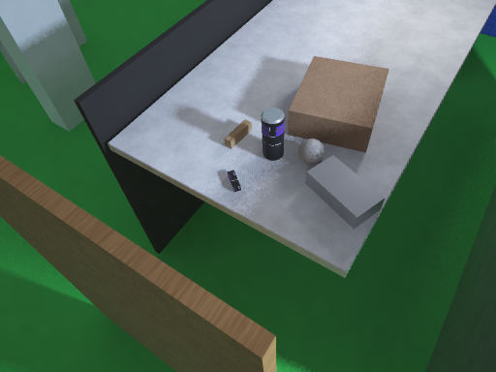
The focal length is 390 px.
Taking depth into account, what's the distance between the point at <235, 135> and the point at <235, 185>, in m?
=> about 0.154 m
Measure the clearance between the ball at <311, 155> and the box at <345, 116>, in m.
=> about 0.035 m
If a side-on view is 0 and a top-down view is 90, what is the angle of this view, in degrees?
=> about 53°
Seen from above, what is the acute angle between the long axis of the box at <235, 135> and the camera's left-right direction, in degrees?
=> about 51°
